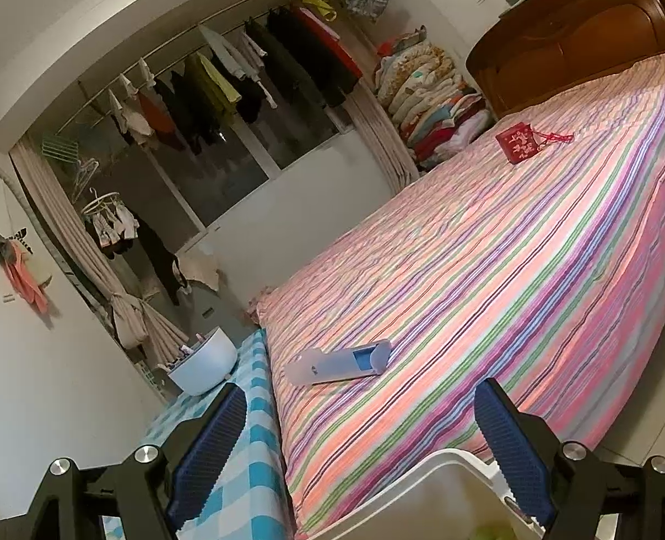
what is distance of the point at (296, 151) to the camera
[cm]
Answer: 289.6
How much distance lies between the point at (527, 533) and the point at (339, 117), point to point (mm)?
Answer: 3191
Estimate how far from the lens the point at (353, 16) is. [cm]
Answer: 268.6
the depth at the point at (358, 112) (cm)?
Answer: 276.3
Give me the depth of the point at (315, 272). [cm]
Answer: 131.5
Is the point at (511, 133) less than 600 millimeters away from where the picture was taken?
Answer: no
